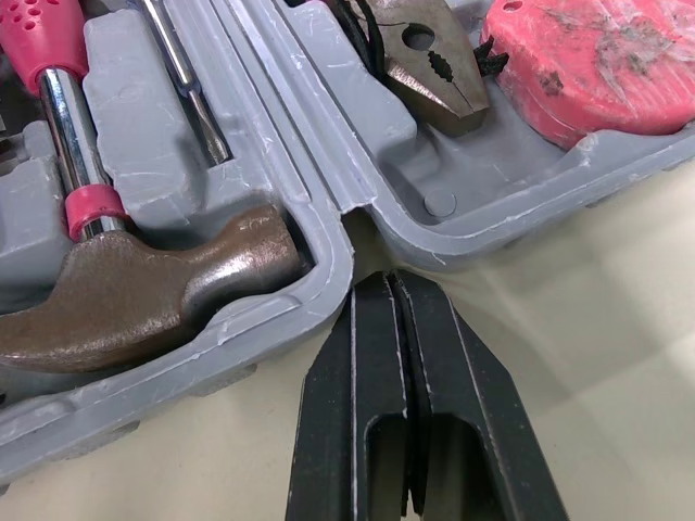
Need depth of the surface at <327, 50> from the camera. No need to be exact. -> approx. 0.11 meters
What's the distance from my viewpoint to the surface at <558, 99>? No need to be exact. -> approx. 0.10 meters
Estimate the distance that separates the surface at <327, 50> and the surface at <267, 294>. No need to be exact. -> approx. 0.07 meters
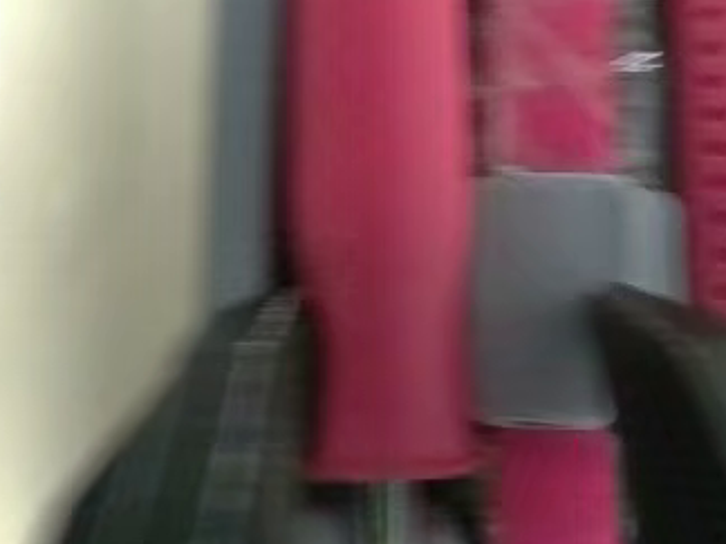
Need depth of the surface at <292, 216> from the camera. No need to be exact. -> approx. 0.11 meters
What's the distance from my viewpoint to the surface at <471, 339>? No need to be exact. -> approx. 0.10 meters
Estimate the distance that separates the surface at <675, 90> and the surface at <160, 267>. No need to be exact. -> approx. 0.07 meters
